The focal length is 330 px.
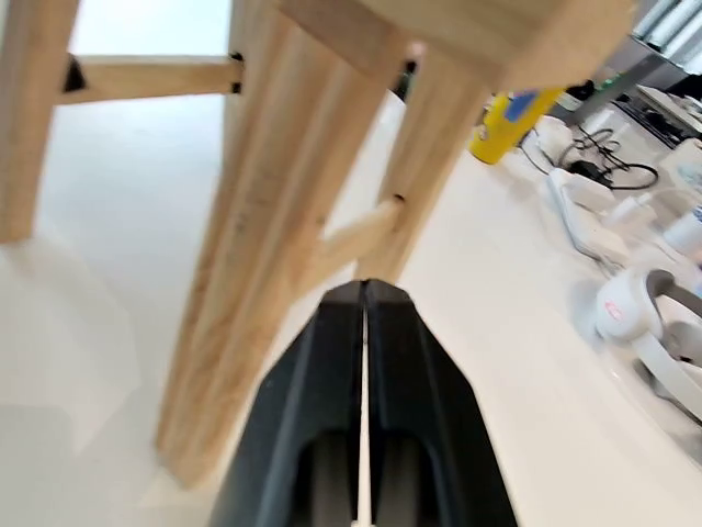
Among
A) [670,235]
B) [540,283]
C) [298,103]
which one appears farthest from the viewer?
[670,235]

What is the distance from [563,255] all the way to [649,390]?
0.20 m

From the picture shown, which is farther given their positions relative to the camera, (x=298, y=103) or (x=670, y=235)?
(x=670, y=235)

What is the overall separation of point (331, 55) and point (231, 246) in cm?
5.7

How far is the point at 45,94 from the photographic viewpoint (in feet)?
0.55

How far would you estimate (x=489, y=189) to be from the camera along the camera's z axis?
0.54 metres

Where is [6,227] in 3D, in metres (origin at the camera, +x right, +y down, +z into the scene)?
(-0.218, -0.031, 0.204)

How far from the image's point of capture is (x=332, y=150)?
0.09 meters

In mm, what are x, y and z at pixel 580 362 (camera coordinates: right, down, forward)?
(243, 92, 363)

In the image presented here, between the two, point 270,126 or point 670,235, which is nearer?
point 270,126

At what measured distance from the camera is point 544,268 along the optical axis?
17.94 inches

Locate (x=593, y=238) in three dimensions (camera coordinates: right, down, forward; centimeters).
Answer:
(36.6, -6.1, 51.7)

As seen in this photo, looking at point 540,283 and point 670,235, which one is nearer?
point 540,283

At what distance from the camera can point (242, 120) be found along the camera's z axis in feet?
0.29

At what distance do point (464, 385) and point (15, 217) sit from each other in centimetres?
27.5

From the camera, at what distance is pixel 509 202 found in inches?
21.11

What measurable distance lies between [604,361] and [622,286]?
0.09 m

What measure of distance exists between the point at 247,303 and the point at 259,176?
0.04 metres

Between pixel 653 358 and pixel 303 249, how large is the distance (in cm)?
41.1

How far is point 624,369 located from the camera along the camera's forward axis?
1.270 feet

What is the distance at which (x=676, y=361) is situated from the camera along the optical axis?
0.34 metres

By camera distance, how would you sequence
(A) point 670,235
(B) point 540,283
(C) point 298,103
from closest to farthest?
(C) point 298,103 → (B) point 540,283 → (A) point 670,235

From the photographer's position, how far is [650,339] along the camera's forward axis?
0.34 meters
